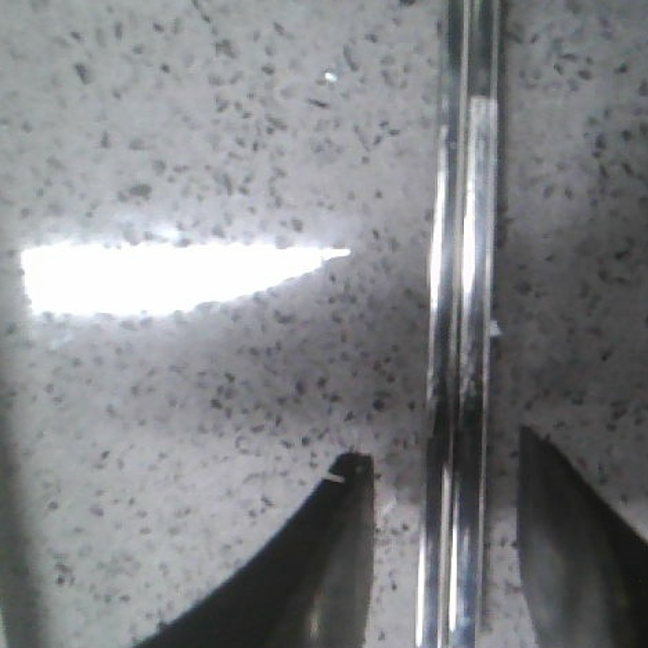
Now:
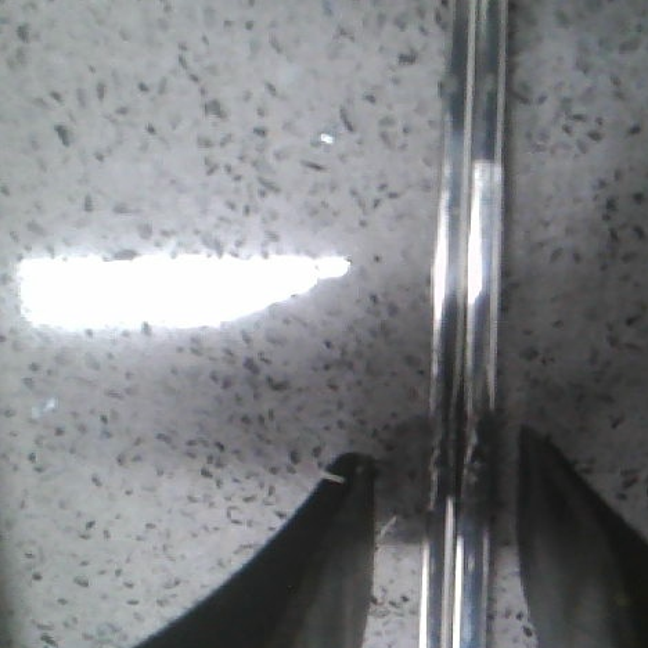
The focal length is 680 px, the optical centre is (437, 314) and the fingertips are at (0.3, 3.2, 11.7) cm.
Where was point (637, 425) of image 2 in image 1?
[626, 358]
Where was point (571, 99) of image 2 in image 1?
[562, 38]
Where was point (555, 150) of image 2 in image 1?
[548, 88]
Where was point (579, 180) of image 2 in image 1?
[570, 118]
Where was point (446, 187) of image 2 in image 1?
[444, 121]
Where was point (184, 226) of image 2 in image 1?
[196, 162]
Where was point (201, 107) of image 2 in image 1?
[212, 46]
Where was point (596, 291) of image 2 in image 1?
[586, 226]
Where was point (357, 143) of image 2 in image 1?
[360, 81]
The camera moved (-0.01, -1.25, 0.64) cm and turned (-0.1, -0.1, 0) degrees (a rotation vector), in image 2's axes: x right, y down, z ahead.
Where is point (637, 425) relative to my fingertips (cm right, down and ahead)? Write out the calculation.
Same point in image 1: (626, 358)
Lens distortion: small
Corrected for the turn = (626, 358) rotated by (0.1, 0.1, 0) degrees = (627, 357)
Parallax in y = 357 − 425 = -68 px
Pixels from centre = 357 − 314 = 43 px
Depth = (focal length × move down − pixels from centre × move ahead) / parallax = (680 × (-1.25) − 43 × 0.64) / (-68) = (-850 − 27.52) / (-68) = -877.52 / (-68) = 12.9 cm
Right of the camera = (x − centre x) × depth / focal length = (637 − 437) × 12.9 / 680 = 3.8 cm
Down from the camera = (y − centre y) × depth / focal length = (425 − 314) × 12.9 / 680 = 2.1 cm
Offset = (right, down, depth) − fingertips = (3.8, 2.1, 12.9) − (0.3, 3.2, 11.7) = (3.5, -1.1, 1.2) cm
Would the fingertips close on that exact spot? no
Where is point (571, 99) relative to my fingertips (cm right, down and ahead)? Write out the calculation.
Same point in image 1: (562, 38)
Lens distortion: small
Corrected for the turn = (562, 38) rotated by (0.1, 0.1, 0) degrees = (563, 37)
Parallax in y = 37 − 99 = -62 px
Pixels from centre = 37 − 314 = -277 px
Depth = (focal length × move down − pixels from centre × move ahead) / parallax = (680 × (-1.25) − (-277) × 0.64) / (-62) = (-850 − (-177.28)) / (-62) = -672.72 / (-62) = 10.9 cm
Right of the camera = (x − centre x) × depth / focal length = (571 − 437) × 10.9 / 680 = 2.1 cm
Down from the camera = (y − centre y) × depth / focal length = (99 − 314) × 10.9 / 680 = -3.4 cm
Offset = (right, down, depth) − fingertips = (2.1, -3.4, 10.9) − (0.3, 3.2, 11.7) = (1.8, -6.6, -0.8) cm
Would the fingertips close on that exact spot? no
